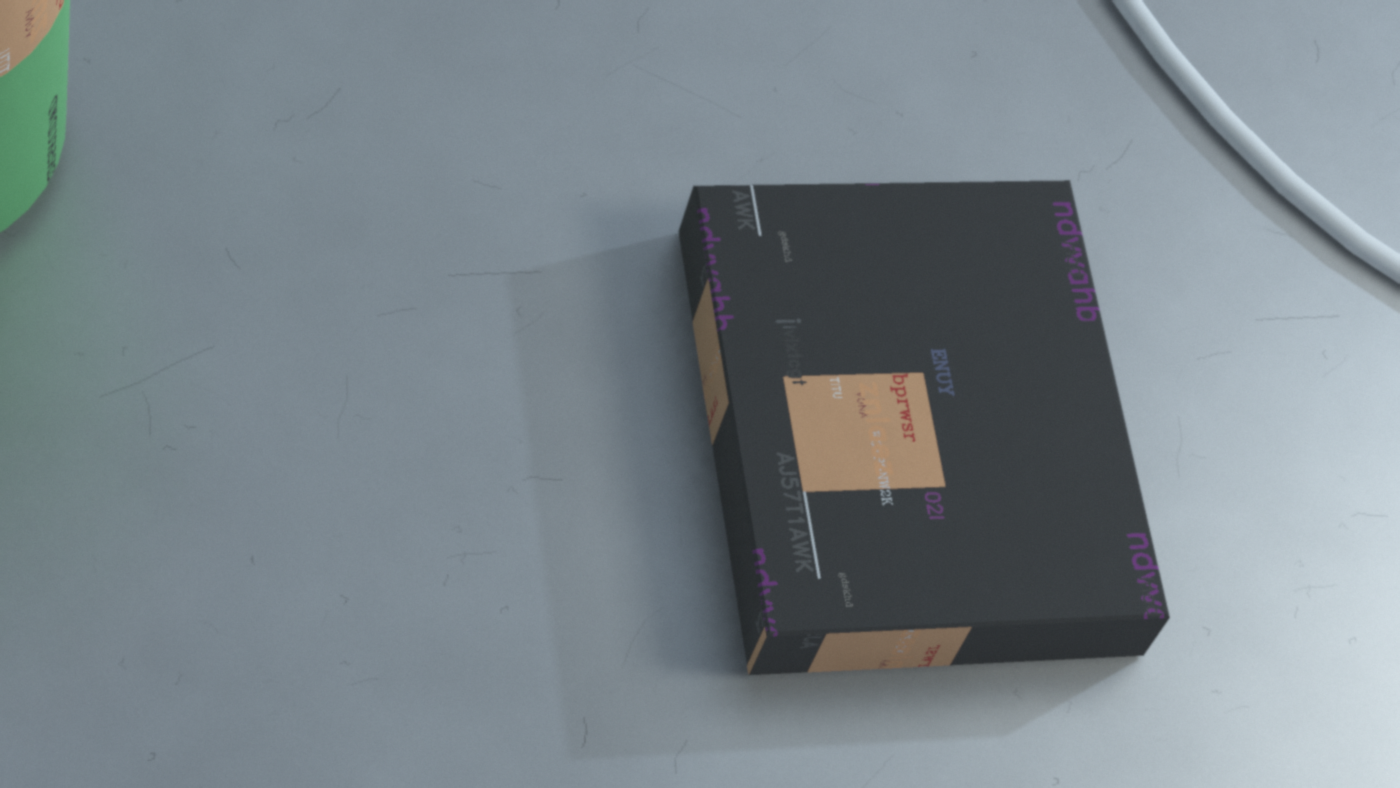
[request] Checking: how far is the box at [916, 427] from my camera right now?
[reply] 75.8 cm
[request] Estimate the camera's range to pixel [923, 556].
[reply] 74.1 cm
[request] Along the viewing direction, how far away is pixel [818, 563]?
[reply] 73.5 cm
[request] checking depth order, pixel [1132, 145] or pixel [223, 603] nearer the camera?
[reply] Pixel [223, 603]
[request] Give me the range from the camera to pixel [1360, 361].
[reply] 81.8 cm
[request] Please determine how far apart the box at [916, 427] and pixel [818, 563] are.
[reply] 4.5 cm
